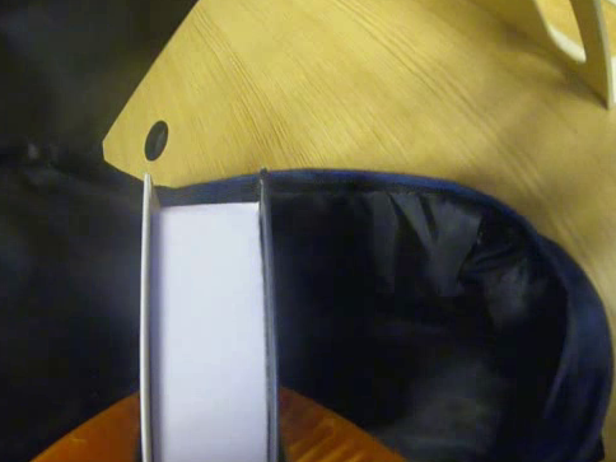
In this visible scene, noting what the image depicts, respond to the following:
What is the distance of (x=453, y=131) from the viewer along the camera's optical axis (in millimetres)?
239

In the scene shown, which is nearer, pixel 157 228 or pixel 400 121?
pixel 157 228

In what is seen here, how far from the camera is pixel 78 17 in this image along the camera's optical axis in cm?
37.1

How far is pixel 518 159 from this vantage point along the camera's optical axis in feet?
0.693

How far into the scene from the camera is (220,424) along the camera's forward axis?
0.333ft

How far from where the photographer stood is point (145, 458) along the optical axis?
3.46 inches

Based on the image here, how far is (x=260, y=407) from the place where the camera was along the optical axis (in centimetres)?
10.6

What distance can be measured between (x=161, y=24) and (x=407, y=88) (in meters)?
0.385

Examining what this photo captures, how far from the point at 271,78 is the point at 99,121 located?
1.212 ft

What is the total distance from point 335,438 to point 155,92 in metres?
0.533

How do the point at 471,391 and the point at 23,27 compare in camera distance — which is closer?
the point at 471,391

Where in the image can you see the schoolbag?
(471, 308)

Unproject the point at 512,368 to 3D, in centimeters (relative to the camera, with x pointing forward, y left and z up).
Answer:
(18.2, -11.0, -7.7)

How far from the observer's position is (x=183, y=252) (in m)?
0.124

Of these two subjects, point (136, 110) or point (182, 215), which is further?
point (136, 110)

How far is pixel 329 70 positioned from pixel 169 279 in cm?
25.8

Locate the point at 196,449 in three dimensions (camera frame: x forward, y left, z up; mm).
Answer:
(97, 26, -70)

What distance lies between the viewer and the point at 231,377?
10.9cm
